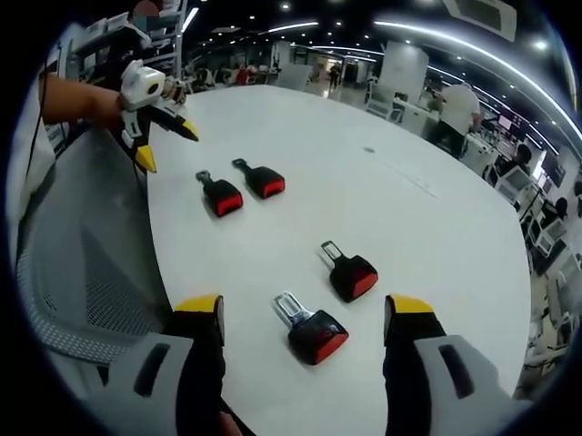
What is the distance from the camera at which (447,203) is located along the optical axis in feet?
1.55

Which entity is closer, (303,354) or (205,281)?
(303,354)

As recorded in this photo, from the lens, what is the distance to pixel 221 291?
219mm

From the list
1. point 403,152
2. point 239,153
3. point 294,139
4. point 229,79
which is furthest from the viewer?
point 229,79

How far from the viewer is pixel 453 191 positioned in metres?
0.55

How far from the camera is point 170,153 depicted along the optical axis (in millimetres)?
475

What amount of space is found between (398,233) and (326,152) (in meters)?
0.35

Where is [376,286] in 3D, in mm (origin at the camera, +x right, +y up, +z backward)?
(114, -97, -249)

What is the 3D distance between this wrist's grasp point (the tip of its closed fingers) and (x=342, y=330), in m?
0.09

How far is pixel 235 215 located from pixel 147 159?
18.2 centimetres

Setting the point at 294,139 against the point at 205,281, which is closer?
the point at 205,281

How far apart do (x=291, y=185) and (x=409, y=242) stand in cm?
26.8

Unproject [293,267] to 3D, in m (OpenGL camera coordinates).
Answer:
(-0.005, -0.067, -0.260)

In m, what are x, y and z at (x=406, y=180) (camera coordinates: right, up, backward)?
(0.339, 0.120, -0.523)

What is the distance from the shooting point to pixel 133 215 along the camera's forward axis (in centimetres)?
28.6

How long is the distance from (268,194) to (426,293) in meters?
0.33

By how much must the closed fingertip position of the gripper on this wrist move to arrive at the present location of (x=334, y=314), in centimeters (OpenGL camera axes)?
(4.2, -5.6, -8.9)

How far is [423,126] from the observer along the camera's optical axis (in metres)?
2.34

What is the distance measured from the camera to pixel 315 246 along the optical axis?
0.961 ft

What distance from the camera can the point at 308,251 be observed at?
285 millimetres

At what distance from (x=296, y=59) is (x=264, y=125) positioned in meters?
5.40

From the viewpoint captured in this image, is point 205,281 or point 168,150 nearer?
point 205,281

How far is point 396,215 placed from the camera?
37.8cm

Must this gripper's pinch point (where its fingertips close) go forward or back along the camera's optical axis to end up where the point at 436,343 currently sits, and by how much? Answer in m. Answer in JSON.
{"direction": "back", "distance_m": 0.075}

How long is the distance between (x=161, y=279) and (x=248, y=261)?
13.4cm

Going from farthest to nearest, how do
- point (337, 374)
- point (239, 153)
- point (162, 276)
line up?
point (239, 153) > point (162, 276) > point (337, 374)

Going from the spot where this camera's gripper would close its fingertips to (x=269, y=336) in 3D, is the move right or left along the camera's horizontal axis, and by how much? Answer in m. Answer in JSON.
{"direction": "left", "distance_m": 0.034}
